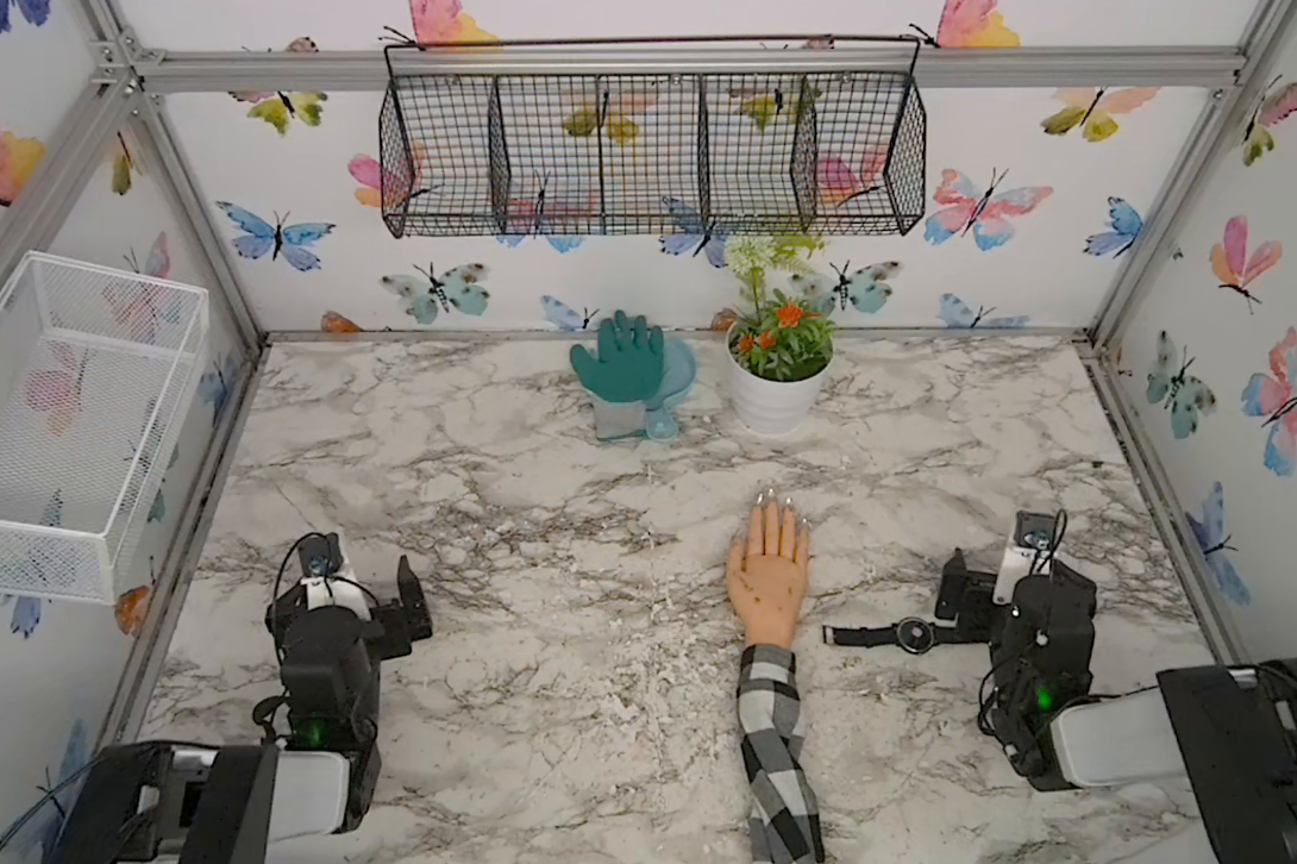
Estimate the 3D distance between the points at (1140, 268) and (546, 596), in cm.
86.5
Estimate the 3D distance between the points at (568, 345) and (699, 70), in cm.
41.0
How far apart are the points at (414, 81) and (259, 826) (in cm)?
73.8
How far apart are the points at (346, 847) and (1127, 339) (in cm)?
114.3
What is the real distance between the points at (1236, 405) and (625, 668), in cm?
73.8
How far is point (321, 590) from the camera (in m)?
0.772
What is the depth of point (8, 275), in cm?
72.8
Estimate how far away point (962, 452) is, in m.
1.112
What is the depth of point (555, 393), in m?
1.171
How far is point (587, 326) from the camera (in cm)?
126.7
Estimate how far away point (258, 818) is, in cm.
47.7
